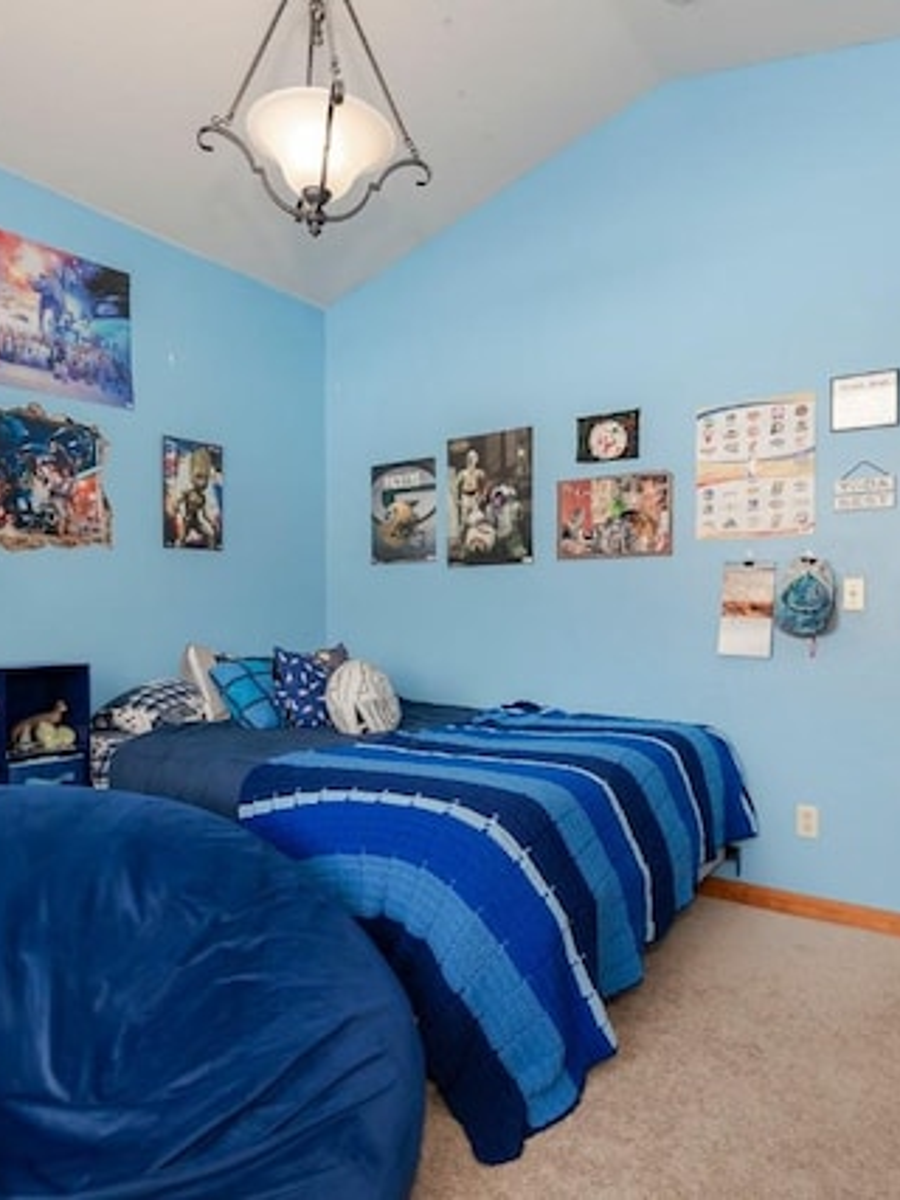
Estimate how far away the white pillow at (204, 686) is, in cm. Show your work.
Edge pixels: (196, 642), (209, 721)
True span ≈ 35.6 cm
Apparent span = √((209 − 196)² + (721 − 642)²) = 80 px
Focal length ≈ 790 px
Distance = focal length × true span / apparent span = 790 × 35.6 / 80 = 351.6 cm
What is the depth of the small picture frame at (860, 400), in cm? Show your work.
Edge pixels: (829, 400), (899, 400)
True span ≈ 25.3 cm
Apparent span = 899 − 829 = 70 px
Distance = focal length × true span / apparent span = 790 × 25.3 / 70 = 285.5 cm
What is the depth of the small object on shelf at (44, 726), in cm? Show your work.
Edge pixels: (11, 733), (77, 733)
True span ≈ 25.3 cm
Apparent span = 77 − 11 = 66 px
Distance = focal length × true span / apparent span = 790 × 25.3 / 66 = 302.8 cm
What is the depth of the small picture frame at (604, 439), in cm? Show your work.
Edge pixels: (575, 436), (640, 436)
True span ≈ 27.9 cm
Apparent span = 640 − 575 = 65 px
Distance = focal length × true span / apparent span = 790 × 27.9 / 65 = 339.1 cm
